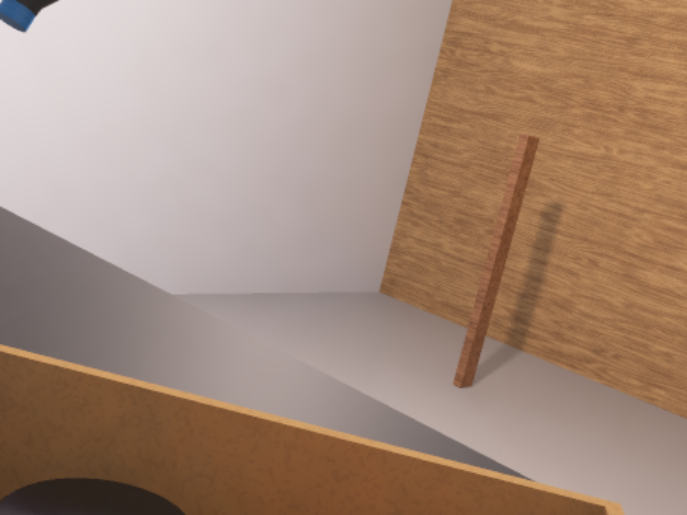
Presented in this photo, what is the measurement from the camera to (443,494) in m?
0.46

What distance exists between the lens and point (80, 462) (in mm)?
475

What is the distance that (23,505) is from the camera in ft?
1.34

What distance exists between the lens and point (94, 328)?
790mm

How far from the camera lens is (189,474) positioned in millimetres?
469

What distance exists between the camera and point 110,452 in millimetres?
472

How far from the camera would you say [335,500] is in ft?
1.52

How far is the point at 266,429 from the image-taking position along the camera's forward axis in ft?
1.51
